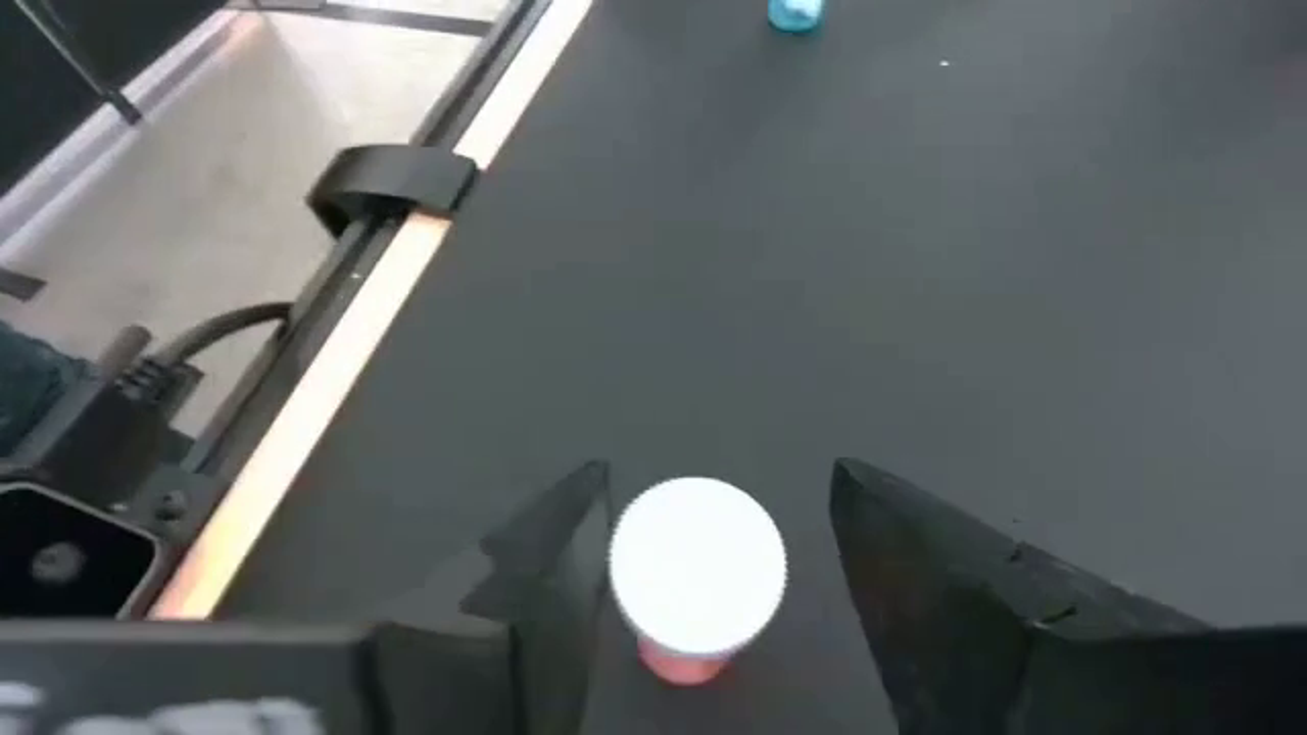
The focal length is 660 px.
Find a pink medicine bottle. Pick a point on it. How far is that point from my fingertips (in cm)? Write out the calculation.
Where the fingertips would meet: at (720, 483), depth ≈ 10.9 cm
Pink medicine bottle: at (699, 578), depth ≈ 9.5 cm
Ahead = object depth - fingertip depth = 9.5 - 10.9 = -1.4 cm
Right of the fingertips ≈ -0.4 cm
Down from the fingertips ≈ 1.1 cm
Total distance = √(ahead² + right² + down²) = √((-1.4)² + (-0.4)² + 1.1²) = 1.8 cm
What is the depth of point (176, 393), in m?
0.17
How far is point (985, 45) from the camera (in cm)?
25.1
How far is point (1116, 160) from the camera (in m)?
0.21
